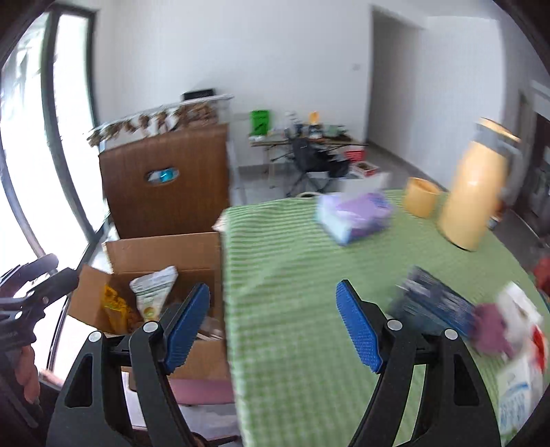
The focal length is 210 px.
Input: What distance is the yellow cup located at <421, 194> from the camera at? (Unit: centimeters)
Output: The estimated depth of the yellow cup located at <421, 194> from the camera is 43.7 centimeters.
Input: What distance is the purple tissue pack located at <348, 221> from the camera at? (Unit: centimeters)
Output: The estimated depth of the purple tissue pack located at <348, 221> from the camera is 35.7 centimeters.
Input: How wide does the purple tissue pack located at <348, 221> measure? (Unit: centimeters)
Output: The width across the purple tissue pack located at <348, 221> works out to 7.8 centimeters.
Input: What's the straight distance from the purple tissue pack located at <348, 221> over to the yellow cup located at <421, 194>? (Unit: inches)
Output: The vector from the purple tissue pack located at <348, 221> to the yellow cup located at <421, 194> has a length of 10.4 inches.
